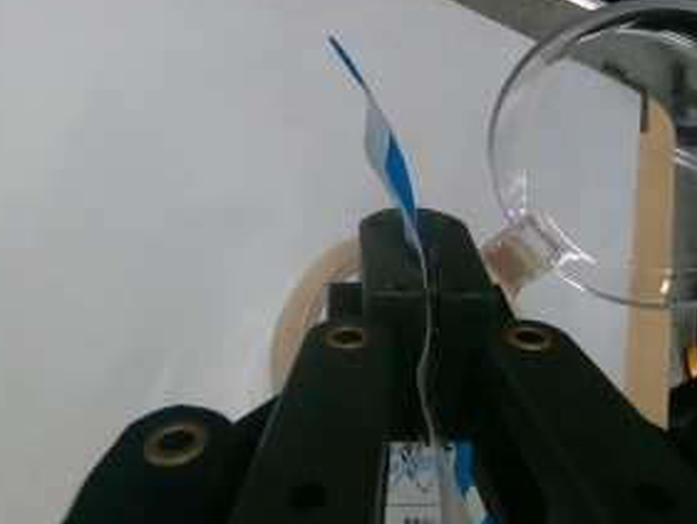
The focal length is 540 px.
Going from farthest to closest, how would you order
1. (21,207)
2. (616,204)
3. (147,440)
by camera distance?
1. (616,204)
2. (21,207)
3. (147,440)

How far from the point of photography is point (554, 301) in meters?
0.29

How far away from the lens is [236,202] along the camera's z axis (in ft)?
0.86

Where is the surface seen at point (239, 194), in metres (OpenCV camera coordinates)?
(-0.053, -0.032, 0.264)

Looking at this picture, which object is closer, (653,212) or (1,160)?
(1,160)

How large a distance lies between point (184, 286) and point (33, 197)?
0.247 feet

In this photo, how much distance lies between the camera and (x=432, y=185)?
0.971 ft

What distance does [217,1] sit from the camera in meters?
0.30

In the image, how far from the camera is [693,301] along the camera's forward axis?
13.6cm

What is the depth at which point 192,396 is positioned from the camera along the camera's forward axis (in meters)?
0.23

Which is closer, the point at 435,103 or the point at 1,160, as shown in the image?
the point at 1,160

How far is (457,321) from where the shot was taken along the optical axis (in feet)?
0.30

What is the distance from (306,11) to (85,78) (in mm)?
128

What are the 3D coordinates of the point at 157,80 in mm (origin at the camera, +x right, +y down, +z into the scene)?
(-96, -91, 275)

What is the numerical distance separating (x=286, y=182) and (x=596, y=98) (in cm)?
22.4

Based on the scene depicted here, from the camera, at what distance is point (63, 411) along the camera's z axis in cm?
21.2

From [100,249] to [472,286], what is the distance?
195 millimetres
